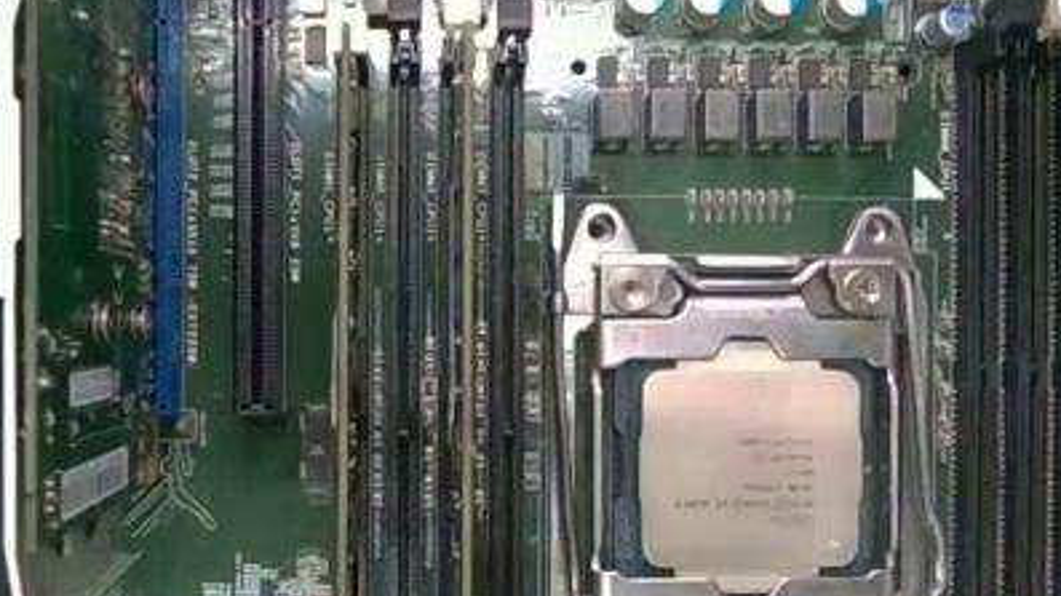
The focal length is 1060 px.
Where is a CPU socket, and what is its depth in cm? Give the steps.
Position in the image: (744, 527)
Opposite edges: (554, 462), (928, 462)
Apparent size = 928 - 554 = 374 px
Real size ≈ 7.4 cm
Depth = focal length · real size / apparent size = 1060 · 7.4 / 374 = 21.0 cm
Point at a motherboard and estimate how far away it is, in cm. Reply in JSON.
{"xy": [252, 252], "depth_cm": 20.6}
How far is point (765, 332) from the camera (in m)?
0.206
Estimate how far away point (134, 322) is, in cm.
18.6
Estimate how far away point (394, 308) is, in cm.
21.0
